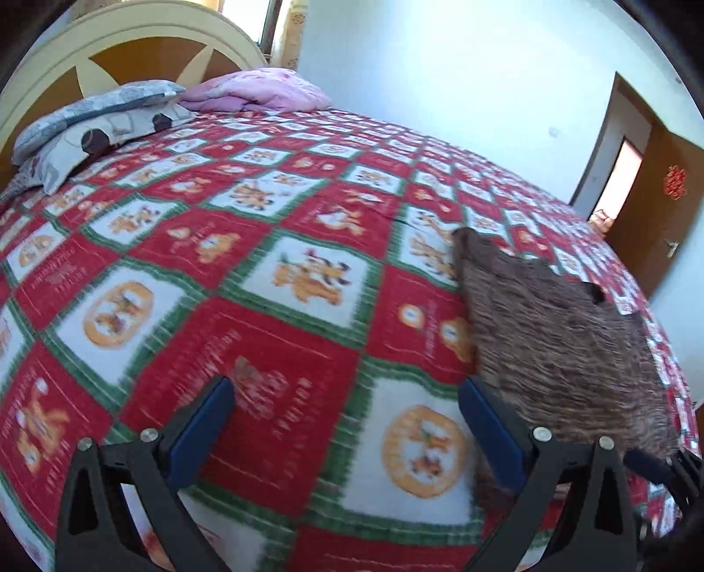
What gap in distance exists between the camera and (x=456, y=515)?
92 millimetres

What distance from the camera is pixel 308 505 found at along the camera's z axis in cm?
8.5

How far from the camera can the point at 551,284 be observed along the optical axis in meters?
0.24

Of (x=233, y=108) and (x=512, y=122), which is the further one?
(x=512, y=122)

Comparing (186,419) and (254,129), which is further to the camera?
(254,129)

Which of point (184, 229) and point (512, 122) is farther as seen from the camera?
point (512, 122)

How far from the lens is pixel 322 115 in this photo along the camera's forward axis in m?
0.88

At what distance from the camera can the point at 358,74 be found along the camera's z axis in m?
1.53

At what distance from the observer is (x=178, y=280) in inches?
5.95

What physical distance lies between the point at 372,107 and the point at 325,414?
2.23 metres

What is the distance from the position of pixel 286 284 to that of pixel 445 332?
0.376 ft

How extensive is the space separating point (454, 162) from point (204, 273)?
74.7cm

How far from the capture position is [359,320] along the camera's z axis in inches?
6.52

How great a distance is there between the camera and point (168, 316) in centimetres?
13.0

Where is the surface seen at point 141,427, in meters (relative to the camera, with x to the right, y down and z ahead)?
(-0.091, 0.057, 0.085)

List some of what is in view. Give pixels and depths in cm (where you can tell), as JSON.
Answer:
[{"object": "brown knitted garment", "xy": [559, 343], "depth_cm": 18.0}, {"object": "pink folded blanket", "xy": [260, 90], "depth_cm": 72.3}, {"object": "brown door", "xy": [651, 207]}, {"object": "grey patterned pillow", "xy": [93, 128]}]

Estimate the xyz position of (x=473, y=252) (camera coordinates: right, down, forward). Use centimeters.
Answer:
(12.8, -4.7, 24.0)

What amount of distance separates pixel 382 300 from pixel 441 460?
111mm
